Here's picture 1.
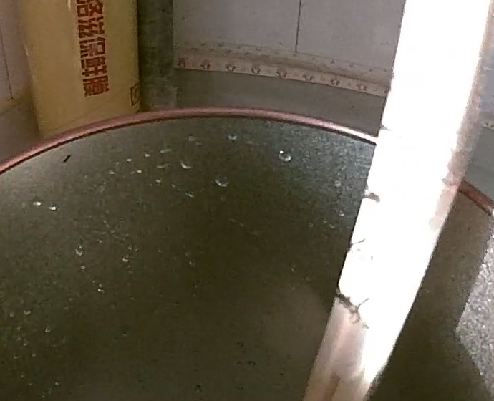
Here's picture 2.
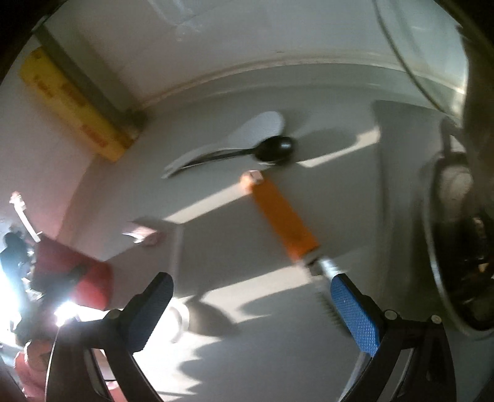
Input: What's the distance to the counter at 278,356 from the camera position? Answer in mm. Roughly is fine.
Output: 133 millimetres.
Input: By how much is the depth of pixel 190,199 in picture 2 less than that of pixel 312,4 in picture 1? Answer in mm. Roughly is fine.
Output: 160 millimetres.
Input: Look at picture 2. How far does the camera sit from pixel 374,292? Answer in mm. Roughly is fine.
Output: 130 millimetres.
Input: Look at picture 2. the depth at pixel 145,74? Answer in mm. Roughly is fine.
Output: 319 millimetres.
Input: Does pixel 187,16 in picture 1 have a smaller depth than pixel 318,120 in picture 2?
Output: No.
